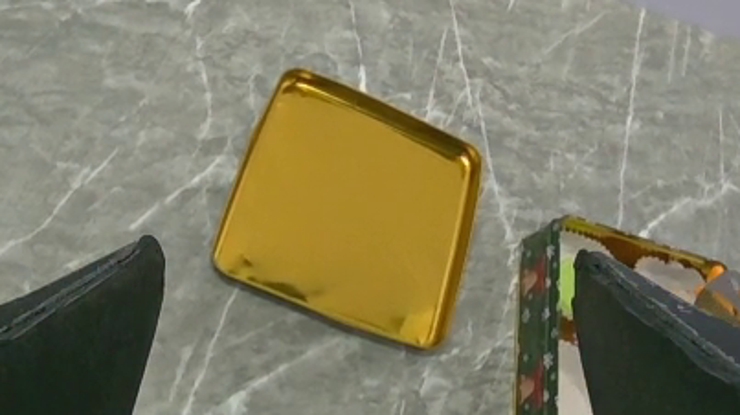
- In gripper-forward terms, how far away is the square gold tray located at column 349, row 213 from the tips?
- 9.2 inches
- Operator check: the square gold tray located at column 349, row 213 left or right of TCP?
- left
